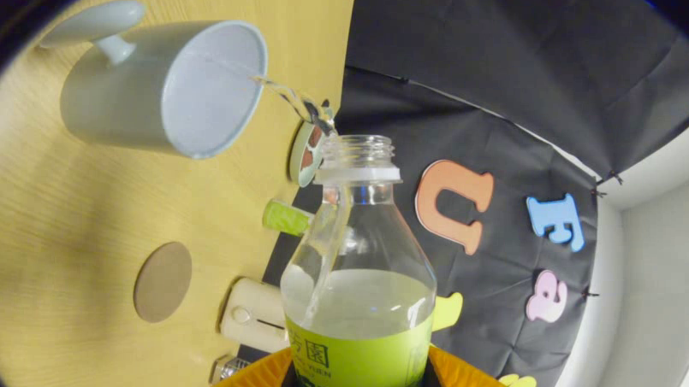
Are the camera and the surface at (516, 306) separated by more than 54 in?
No.
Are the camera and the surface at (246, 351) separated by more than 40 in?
No.
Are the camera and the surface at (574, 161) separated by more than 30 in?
Yes.
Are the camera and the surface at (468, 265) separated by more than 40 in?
No.
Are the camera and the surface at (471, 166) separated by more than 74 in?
No.
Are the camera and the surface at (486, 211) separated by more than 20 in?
Yes.
